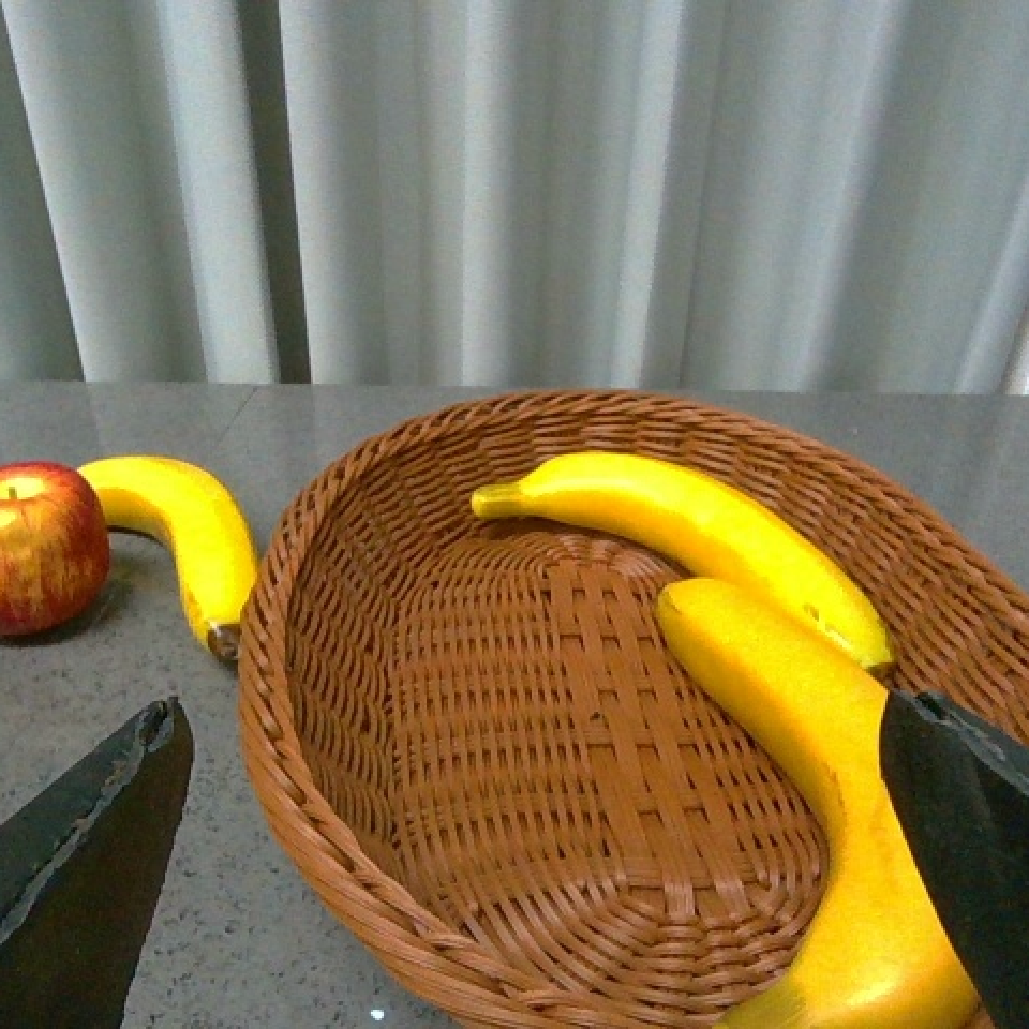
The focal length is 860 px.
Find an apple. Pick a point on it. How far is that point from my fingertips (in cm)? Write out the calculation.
Where the fingertips would meet: at (508, 716), depth ≈ 10.0 cm
Apple: at (18, 530), depth ≈ 33.7 cm
Forward = object depth − fingertip depth = 33.7 − 10.0 = 23.7 cm
Right of the fingertips ≈ -17.6 cm
Down from the fingertips ≈ -2.0 cm
Straight-line distance = √(forward² + right² + down²) = √(23.7² + (-17.6)² + (-2.0)²) = 29.6 cm
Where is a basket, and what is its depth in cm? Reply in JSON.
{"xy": [494, 772], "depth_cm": 28.4}
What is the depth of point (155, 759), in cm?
9.0
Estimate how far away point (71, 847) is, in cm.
7.4
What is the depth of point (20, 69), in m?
0.529
